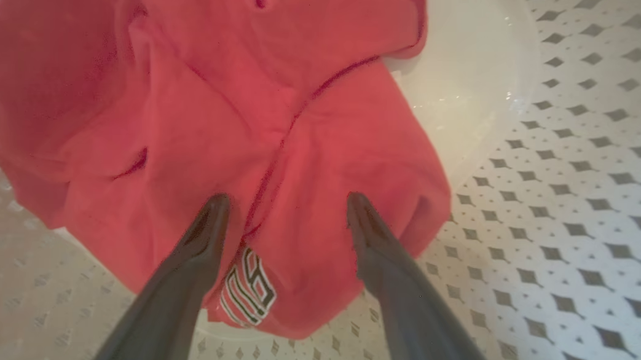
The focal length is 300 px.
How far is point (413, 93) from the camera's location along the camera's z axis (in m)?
0.164

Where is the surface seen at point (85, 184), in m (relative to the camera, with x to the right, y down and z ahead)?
(-0.098, 0.002, 0.118)

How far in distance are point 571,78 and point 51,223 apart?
241mm

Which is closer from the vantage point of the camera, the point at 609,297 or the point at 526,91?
the point at 609,297

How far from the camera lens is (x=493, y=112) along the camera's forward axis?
0.553 feet

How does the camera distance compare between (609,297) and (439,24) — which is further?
(439,24)

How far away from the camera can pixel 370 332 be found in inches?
6.27

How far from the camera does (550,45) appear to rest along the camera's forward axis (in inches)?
5.23

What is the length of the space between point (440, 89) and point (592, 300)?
0.111 metres

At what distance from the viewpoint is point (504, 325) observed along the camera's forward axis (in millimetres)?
126

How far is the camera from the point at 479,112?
6.70 inches

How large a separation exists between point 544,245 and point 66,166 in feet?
0.663

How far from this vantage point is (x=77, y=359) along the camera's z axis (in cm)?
13.5

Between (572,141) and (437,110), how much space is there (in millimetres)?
61

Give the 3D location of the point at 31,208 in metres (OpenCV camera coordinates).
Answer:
(-0.130, 0.013, 0.123)

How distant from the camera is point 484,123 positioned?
0.172m

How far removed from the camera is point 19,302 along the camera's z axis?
12.5 cm

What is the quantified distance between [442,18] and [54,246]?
0.230m

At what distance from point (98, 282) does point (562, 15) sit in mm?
256

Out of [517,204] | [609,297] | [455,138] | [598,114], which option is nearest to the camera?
[609,297]

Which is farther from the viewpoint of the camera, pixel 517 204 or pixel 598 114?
pixel 517 204

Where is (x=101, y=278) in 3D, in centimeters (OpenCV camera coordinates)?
(-12.4, 5.6, 16.2)

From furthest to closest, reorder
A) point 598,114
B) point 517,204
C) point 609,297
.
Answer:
point 517,204
point 598,114
point 609,297
